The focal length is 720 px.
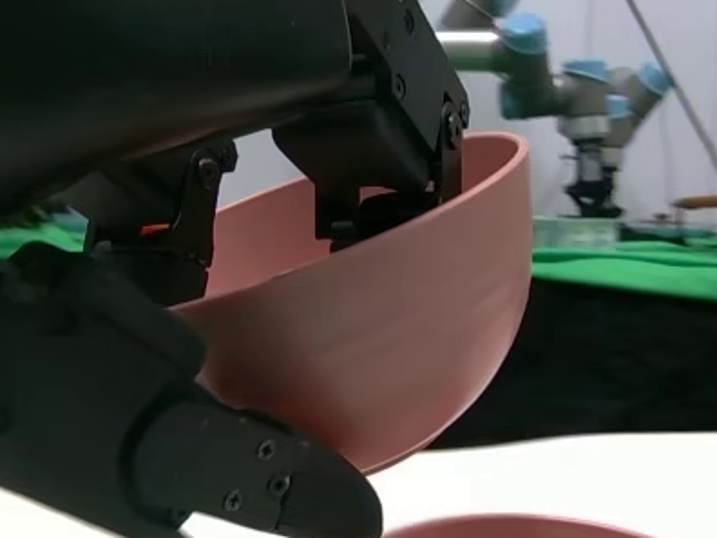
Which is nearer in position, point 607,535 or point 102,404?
point 102,404

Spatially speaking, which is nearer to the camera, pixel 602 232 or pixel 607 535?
pixel 607 535

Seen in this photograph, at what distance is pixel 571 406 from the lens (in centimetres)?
83.0

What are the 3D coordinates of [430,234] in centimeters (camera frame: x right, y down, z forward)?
(1.4, -0.7, 13.7)

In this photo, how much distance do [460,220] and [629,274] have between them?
30.42 inches

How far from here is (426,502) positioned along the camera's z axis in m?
0.419

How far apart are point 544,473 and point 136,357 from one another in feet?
1.353

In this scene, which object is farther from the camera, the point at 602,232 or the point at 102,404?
the point at 602,232

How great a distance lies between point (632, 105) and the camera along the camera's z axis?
1.415 meters

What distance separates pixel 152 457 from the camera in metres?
0.115

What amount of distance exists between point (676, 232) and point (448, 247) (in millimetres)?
1270

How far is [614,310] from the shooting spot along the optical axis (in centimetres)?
84.3

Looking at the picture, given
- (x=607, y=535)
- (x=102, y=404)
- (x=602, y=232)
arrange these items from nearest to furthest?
1. (x=102, y=404)
2. (x=607, y=535)
3. (x=602, y=232)

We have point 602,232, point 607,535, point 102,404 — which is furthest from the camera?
point 602,232

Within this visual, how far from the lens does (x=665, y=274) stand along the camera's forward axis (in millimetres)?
850

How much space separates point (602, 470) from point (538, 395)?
345mm

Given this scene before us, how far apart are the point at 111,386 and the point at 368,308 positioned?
1.91 inches

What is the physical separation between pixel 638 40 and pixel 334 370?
230.0 cm

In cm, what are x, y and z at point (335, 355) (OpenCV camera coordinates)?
(-0.4, 1.7, 13.8)

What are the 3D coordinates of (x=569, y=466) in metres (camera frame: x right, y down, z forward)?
(0.144, 0.135, 0.487)

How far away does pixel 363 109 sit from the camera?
13.0 centimetres

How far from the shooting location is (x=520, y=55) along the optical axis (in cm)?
126.9

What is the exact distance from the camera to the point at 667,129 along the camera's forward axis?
2.000 m
